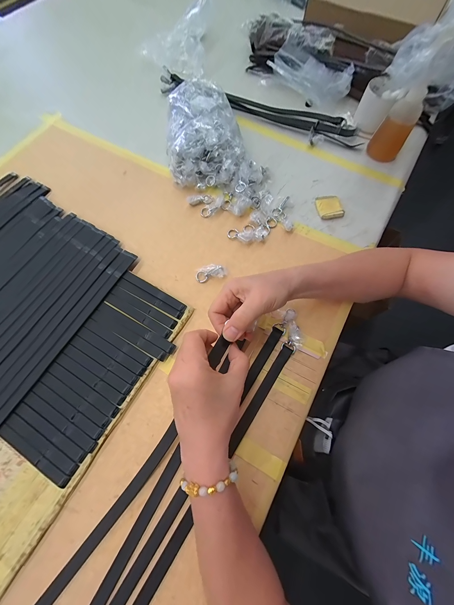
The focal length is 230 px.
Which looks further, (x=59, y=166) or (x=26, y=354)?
(x=59, y=166)

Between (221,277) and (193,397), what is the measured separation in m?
0.23

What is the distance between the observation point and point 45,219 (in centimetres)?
44.3

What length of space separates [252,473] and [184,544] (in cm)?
11.2

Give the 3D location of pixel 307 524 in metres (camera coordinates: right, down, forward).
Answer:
(0.135, 0.373, 0.387)

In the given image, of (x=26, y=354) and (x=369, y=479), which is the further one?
(x=26, y=354)

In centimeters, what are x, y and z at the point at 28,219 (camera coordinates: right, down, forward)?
(-38.0, -16.0, 44.1)

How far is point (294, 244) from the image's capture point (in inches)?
17.40

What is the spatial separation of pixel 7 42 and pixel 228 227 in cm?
87.4

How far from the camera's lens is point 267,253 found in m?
0.43

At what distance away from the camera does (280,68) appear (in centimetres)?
54.7

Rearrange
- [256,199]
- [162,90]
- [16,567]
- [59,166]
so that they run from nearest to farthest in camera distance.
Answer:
[16,567]
[256,199]
[59,166]
[162,90]

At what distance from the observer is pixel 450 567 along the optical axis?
6.31 inches

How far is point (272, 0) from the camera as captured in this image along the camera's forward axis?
747 millimetres

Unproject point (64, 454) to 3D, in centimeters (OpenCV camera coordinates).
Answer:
(-22.0, 20.5, 31.1)

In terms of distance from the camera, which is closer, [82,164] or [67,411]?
[67,411]

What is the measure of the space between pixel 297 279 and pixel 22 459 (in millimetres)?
444

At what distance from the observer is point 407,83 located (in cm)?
41.2

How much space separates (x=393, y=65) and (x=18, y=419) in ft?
2.69

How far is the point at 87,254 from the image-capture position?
16.48 inches

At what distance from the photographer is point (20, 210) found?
448 mm

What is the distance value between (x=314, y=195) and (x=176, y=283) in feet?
1.11

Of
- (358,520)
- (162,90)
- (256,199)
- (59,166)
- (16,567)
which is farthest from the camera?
(162,90)
